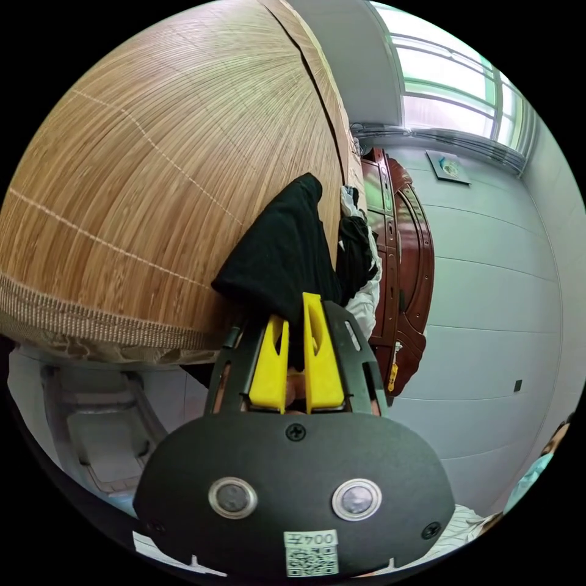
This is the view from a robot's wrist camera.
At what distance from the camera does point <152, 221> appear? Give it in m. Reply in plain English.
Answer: From the lens, point <152, 221> is about 0.086 m away.
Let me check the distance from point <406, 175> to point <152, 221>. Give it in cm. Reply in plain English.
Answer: The distance of point <406, 175> from point <152, 221> is about 246.6 cm.
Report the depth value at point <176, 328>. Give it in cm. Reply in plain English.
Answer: Looking through the camera, point <176, 328> is about 11.2 cm away.
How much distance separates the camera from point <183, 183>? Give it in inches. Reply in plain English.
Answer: Looking through the camera, point <183, 183> is about 4.0 in away.
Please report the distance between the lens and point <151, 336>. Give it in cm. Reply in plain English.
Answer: Looking through the camera, point <151, 336> is about 9.2 cm away.
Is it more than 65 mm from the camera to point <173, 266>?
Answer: Yep
